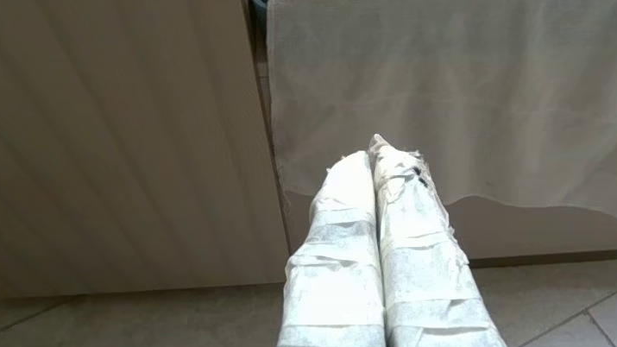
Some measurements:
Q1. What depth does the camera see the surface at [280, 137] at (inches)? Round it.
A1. 19 inches

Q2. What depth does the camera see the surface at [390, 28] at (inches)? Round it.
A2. 16 inches

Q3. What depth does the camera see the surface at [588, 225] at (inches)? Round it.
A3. 26 inches

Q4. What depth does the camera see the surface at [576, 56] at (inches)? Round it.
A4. 16 inches

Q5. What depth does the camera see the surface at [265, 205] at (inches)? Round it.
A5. 22 inches

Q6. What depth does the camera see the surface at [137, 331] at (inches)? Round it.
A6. 29 inches

